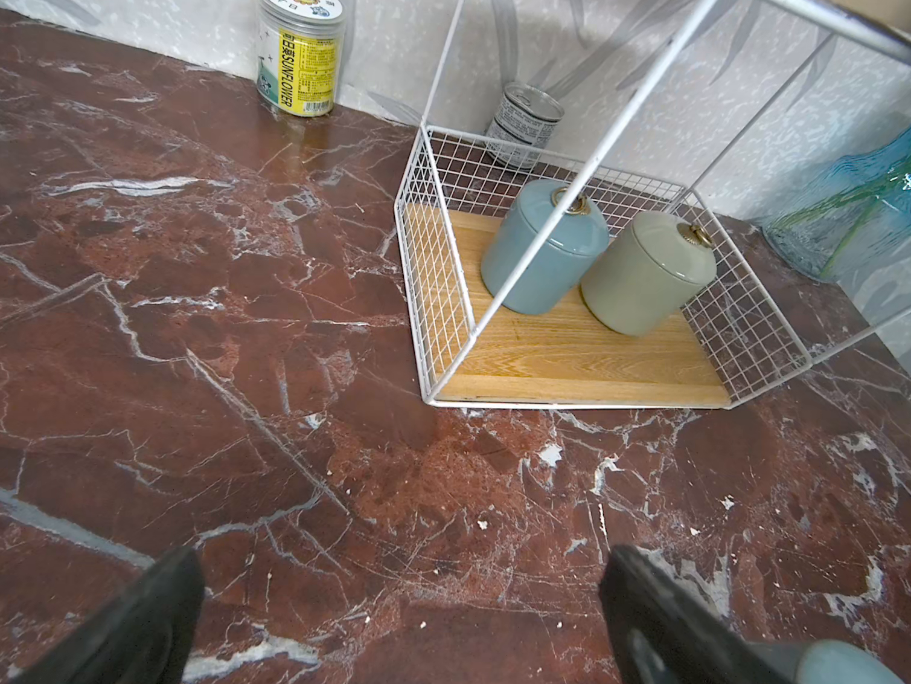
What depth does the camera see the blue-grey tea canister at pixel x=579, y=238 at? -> The blue-grey tea canister at pixel x=579, y=238 appears at a camera distance of 28.3 centimetres.
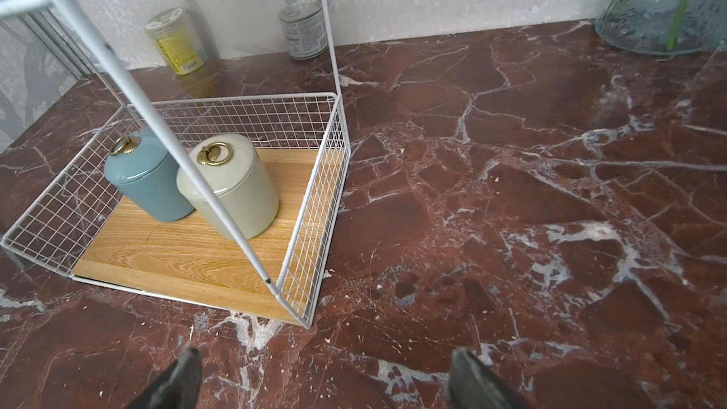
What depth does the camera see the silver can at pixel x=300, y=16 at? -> The silver can at pixel x=300, y=16 appears at a camera distance of 46.3 centimetres.
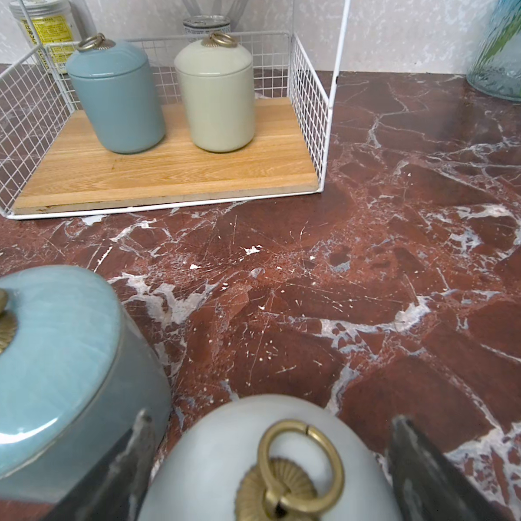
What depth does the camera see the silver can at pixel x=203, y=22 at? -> The silver can at pixel x=203, y=22 appears at a camera distance of 45.5 centimetres.
